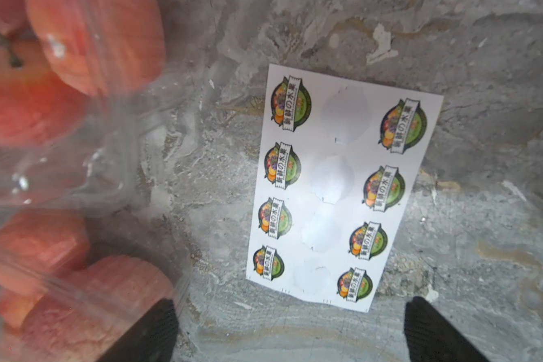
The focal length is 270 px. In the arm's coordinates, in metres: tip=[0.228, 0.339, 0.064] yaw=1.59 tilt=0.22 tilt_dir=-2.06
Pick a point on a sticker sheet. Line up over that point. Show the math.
Sticker sheet: pixel (340, 189)
Spot straight below the gripper: (314, 224)
Gap right in the picture ~ 0.011 m
Gap up in the picture ~ 0.020 m
Picture right, in the arm's axes = (cos(yaw), sin(yaw)) = (cos(1.59), sin(1.59)) = (-0.019, 1.000)
Picture up, in the arm's axes = (-sin(yaw), cos(yaw)) = (-1.000, -0.019)
Move = gap right * picture right + gap up * picture up = 0.011 * (-0.019, 1.000) + 0.020 * (-1.000, -0.019) = (-0.020, 0.011) m
New position = tip + move = (0.228, 0.339) + (-0.020, 0.011) = (0.208, 0.350) m
Length of the move = sqrt((-0.020)**2 + 0.011**2) = 0.023 m
Lined up before moving (within 0.02 m)? 0.023 >= 0.02, so no
